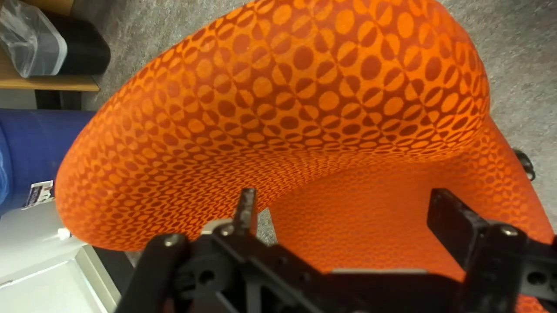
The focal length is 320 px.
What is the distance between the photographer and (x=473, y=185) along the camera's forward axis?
1.648 feet

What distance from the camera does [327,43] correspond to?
17.8 cm

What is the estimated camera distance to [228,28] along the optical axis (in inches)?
7.85

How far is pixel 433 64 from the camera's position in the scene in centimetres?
18.1

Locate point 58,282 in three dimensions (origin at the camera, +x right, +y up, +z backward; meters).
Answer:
(-1.188, -0.677, -1.716)

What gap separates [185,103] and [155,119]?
0.106 feet

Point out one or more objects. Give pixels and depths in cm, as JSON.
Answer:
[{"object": "orange chair", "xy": [304, 131], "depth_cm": 20.8}]

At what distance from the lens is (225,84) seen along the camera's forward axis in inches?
7.83

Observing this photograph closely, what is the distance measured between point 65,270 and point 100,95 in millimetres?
1007

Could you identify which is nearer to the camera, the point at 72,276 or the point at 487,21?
the point at 487,21

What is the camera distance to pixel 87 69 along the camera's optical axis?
1.753 meters

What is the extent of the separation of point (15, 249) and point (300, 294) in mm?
2033

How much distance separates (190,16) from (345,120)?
1.456 meters

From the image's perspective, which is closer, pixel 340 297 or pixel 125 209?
pixel 340 297

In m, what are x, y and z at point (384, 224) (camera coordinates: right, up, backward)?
(0.205, -0.133, -0.625)

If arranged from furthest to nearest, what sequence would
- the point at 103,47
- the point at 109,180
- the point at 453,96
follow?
1. the point at 103,47
2. the point at 109,180
3. the point at 453,96

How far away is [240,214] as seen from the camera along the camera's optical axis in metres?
0.130

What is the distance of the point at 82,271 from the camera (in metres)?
1.818
